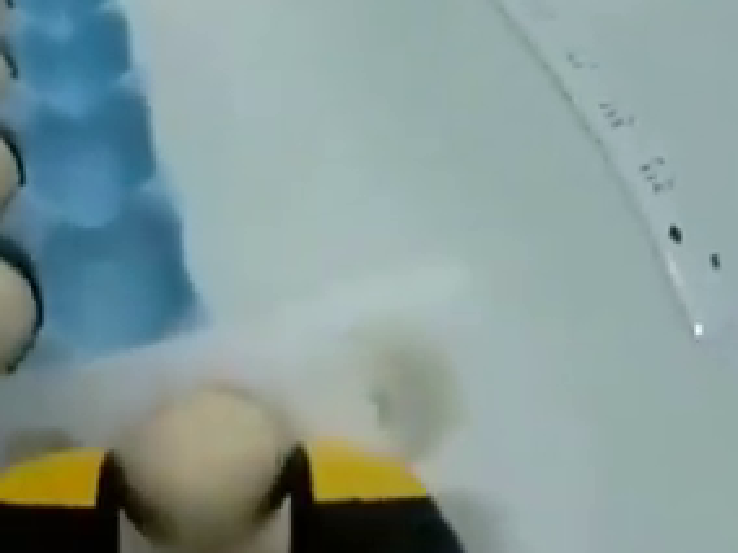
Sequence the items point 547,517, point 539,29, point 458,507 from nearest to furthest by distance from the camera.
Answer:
point 458,507, point 547,517, point 539,29

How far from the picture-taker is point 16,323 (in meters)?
0.131

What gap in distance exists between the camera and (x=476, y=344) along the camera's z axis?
0.178 meters

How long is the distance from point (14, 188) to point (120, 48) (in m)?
0.081

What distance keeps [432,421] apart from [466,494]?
26 millimetres

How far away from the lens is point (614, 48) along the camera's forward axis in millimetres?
311

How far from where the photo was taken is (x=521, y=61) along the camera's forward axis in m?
0.278

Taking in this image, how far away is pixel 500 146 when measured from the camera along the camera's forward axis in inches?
9.69

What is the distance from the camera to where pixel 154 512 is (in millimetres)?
92

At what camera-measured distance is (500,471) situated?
163mm

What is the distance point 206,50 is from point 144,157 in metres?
0.084

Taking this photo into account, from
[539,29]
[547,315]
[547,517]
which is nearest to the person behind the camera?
[547,517]

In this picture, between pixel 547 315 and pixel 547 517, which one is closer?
pixel 547 517

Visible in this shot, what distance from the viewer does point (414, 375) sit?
0.167 metres

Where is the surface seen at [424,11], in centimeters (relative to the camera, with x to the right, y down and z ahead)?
(3.8, -14.1, 27.6)

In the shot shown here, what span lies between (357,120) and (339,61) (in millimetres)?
37

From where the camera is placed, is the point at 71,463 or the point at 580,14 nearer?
the point at 71,463

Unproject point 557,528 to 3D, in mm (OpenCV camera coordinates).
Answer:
(76, 94, 183)

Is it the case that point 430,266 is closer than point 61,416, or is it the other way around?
point 61,416

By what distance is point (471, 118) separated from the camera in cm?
24.9

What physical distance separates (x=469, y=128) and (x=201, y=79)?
125mm

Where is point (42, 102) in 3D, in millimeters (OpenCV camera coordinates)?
(-114, -61, 162)
